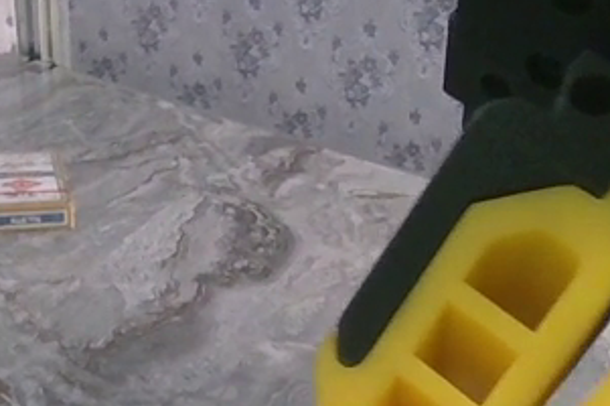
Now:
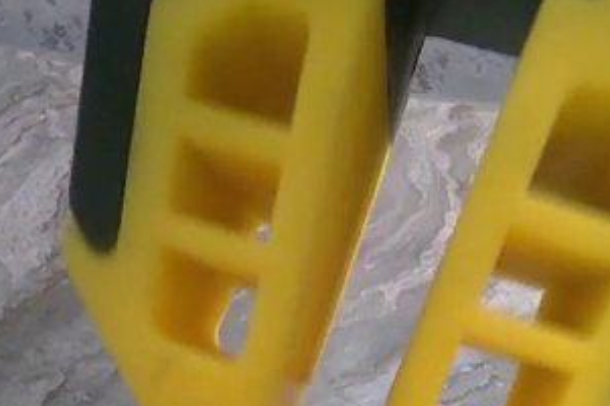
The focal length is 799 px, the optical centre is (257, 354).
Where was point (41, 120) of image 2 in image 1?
[173, 166]
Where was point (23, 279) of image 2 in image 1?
[135, 308]
